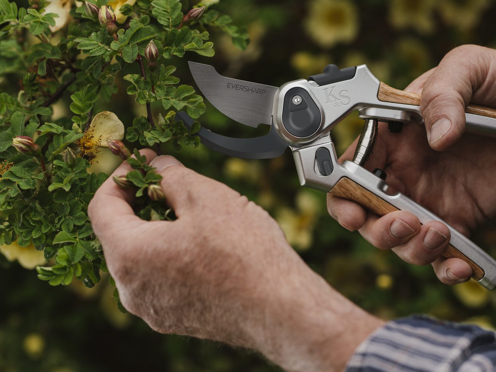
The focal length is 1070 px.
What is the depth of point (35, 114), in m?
0.536
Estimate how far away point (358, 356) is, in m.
0.459
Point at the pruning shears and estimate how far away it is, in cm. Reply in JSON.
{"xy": [374, 104], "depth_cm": 56.4}
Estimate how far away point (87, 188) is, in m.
0.521
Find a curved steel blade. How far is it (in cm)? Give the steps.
Location: (240, 144)
Edge pixels: (176, 115), (283, 152)
Size in the image = √((283 − 176)² + (152 − 115)²) = 113 px
Real size ≈ 5.8 cm
Distance from the camera = focal length × real size ÷ size in the image = 1070 × 5.8 ÷ 113 = 54.9 cm
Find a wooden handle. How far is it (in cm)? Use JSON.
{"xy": [479, 110], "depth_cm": 57.3}
